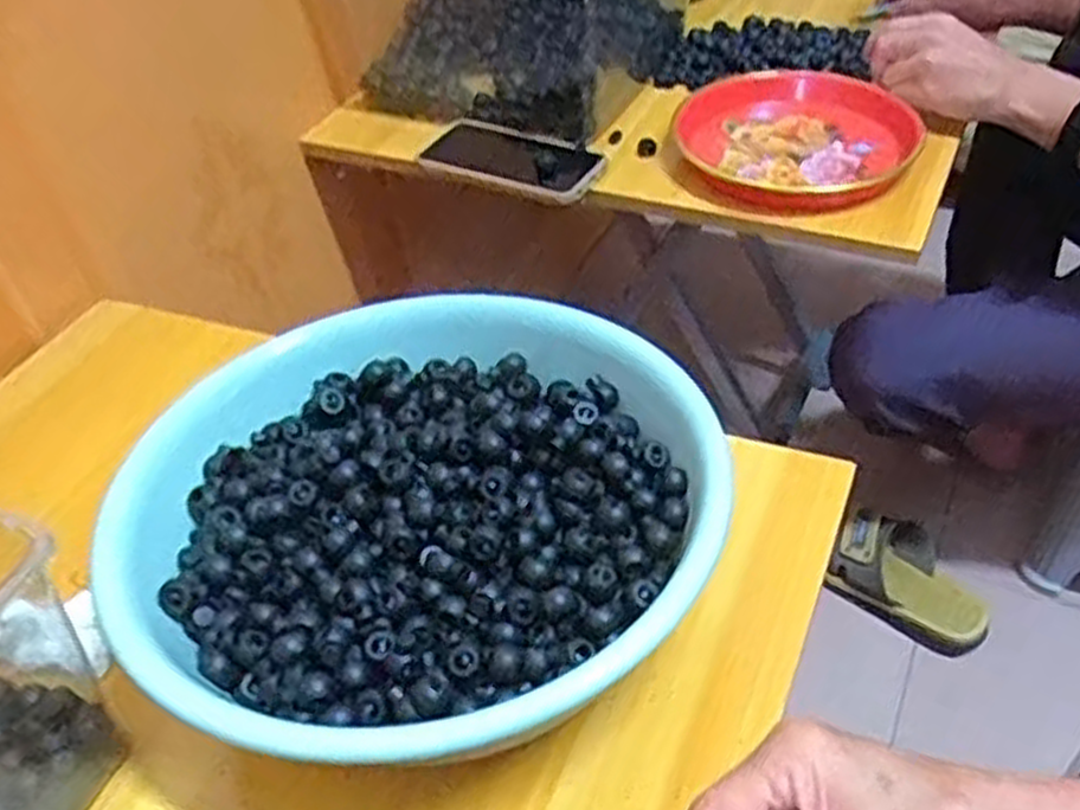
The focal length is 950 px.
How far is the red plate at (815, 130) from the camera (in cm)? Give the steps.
Edges: (682, 105), (909, 165)
True size ≈ 21.1 cm
Size in the image = √((909 − 682)² + (165 − 105)²) = 235 px
Depth = focal length × true size ÷ size in the image = 950 × 21.1 ÷ 235 = 85.3 cm
